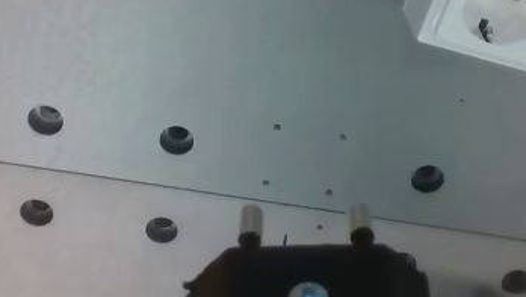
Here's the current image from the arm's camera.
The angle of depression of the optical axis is 59 degrees.
